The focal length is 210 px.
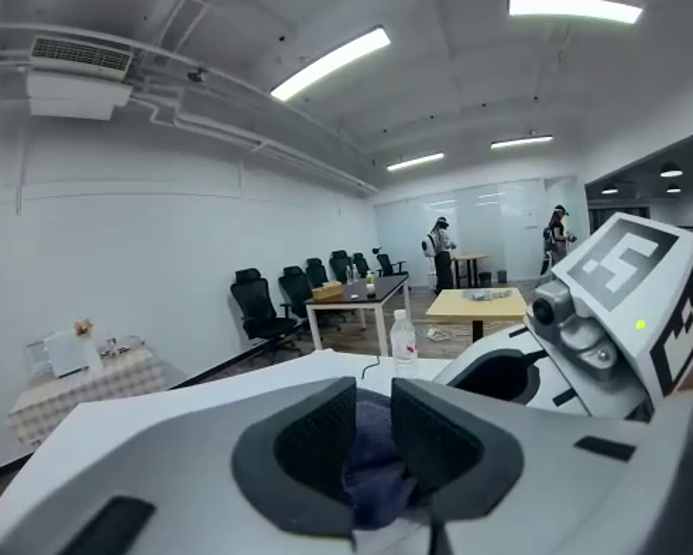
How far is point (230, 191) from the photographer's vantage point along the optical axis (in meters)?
2.586

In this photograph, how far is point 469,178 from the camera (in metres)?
4.182

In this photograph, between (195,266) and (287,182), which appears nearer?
(195,266)

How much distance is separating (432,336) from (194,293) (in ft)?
9.215

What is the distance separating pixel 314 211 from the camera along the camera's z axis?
3.939 meters

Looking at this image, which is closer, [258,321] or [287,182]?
[258,321]

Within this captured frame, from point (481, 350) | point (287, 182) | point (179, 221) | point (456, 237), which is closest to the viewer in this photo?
point (481, 350)

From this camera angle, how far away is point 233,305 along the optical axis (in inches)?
101.10

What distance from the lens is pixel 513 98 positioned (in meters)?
2.437

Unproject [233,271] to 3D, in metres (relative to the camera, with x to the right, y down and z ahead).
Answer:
(-1.441, -0.071, 2.608)

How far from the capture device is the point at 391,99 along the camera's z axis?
114.86 inches

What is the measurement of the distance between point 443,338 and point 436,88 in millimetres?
3829

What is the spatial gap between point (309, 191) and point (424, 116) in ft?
8.755

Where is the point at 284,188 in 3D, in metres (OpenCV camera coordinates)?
(-1.047, -1.464, 3.373)

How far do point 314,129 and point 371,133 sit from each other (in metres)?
1.371

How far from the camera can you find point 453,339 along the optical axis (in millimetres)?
2218

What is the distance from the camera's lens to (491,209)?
4031 millimetres
